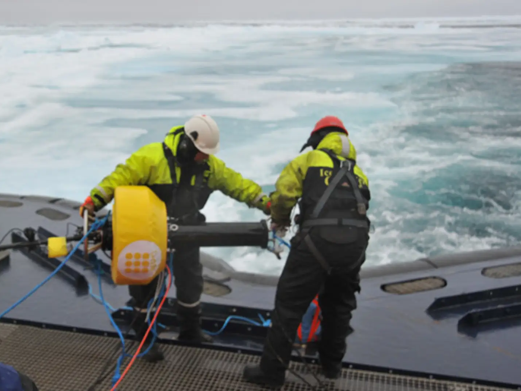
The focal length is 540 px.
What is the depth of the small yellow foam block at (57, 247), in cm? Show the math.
Opposite edges: (57, 236), (57, 257)
Actual span ≈ 8.2 cm
Span in pixels = 257 - 236 = 21 px
Distance = focal length × actual span / span in pixels = 540 × 8.2 / 21 = 210.9 cm
